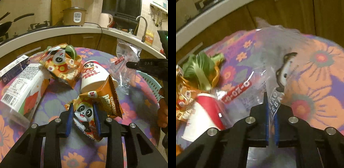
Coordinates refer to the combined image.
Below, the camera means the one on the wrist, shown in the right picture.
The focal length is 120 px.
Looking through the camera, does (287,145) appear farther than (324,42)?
No

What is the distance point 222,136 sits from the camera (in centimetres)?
7.5

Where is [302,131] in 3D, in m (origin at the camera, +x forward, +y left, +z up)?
(0.069, -0.026, -0.031)

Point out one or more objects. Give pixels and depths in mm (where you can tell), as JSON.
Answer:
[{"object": "flowered cloth", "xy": [327, 96], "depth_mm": 143}, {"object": "clear plastic bag", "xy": [271, 61]}]

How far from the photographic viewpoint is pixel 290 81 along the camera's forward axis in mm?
183

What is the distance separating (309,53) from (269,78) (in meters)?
0.137

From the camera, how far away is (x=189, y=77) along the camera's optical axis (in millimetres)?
207

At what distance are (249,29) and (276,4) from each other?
176 mm

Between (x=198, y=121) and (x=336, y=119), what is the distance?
17.4 cm

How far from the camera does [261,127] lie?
0.081 metres

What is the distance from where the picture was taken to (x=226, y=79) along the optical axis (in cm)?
25.2

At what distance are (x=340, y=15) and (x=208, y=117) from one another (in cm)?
75.5

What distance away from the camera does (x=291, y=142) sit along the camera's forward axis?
7.0cm

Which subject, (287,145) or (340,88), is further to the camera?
(340,88)

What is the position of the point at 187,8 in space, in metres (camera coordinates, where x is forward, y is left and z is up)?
(0.700, 0.598, 0.565)

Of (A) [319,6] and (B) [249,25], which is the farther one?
(A) [319,6]

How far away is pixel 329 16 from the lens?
1.877 ft

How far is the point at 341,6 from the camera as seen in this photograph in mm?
447
